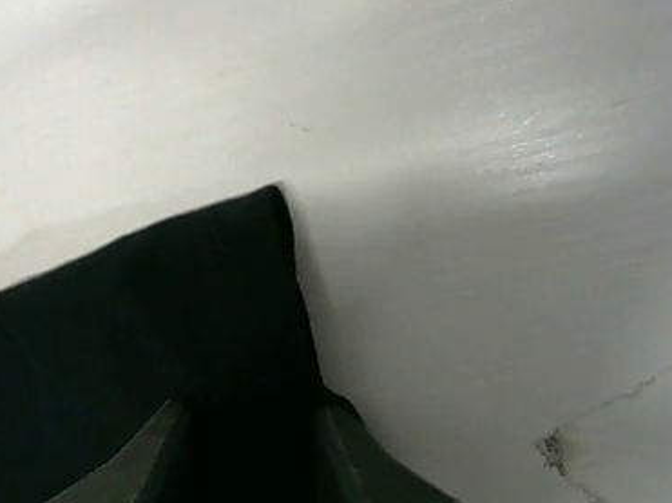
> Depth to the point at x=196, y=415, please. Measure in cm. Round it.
Roughly 16 centimeters from the viewpoint.
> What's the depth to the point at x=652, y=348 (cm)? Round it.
Looks like 13 centimeters.
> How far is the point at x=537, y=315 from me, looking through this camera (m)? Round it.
It's roughly 0.14 meters from the lens.
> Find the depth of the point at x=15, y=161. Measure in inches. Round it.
7 inches or so.
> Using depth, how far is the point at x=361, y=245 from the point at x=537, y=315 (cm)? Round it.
About 4 centimeters, straight-line.
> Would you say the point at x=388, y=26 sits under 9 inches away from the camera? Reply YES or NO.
YES
